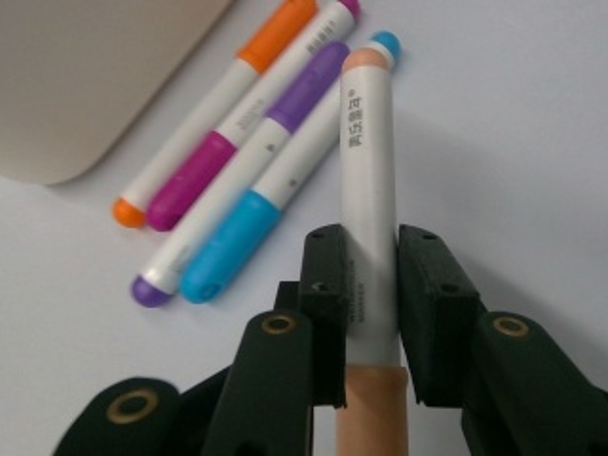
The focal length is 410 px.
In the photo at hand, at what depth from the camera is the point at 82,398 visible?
170 millimetres

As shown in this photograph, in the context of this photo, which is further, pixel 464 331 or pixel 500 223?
pixel 500 223

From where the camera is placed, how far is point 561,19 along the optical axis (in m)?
0.168

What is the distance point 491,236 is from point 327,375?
97 mm

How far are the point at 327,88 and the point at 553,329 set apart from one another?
0.414 feet

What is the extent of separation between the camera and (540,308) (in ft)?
0.434

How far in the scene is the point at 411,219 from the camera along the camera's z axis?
0.157 metres

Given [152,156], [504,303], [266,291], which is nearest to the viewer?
[504,303]

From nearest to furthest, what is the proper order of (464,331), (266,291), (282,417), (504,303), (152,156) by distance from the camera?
1. (282,417)
2. (464,331)
3. (504,303)
4. (266,291)
5. (152,156)

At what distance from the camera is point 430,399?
2.96 inches

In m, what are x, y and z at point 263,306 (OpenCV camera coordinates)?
(-0.016, 0.031, 0.162)

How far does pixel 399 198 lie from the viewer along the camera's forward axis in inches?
6.34

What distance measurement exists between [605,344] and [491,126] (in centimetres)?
8.8

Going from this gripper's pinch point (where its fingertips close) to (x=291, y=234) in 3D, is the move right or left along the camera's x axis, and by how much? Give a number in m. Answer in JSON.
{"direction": "left", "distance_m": 0.020}

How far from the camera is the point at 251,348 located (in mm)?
64

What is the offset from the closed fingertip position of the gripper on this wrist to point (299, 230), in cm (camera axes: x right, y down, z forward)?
(-1.7, -0.5, 5.7)

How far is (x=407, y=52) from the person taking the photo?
7.26 inches

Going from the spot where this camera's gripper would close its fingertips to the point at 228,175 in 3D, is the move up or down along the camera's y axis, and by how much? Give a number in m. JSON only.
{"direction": "up", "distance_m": 0.028}

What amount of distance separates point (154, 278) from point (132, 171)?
0.067 meters

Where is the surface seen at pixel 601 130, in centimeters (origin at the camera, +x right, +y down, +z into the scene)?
(11.1, -3.7, 14.7)

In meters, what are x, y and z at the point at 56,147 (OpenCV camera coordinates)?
(-0.108, -0.035, 0.187)

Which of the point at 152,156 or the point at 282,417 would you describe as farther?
the point at 152,156

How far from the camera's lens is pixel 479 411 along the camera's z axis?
0.065 m

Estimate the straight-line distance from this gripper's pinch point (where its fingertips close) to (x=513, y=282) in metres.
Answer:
0.063

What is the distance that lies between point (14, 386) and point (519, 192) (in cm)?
22.0

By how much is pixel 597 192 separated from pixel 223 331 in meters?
0.147

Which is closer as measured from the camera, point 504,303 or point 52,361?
point 504,303
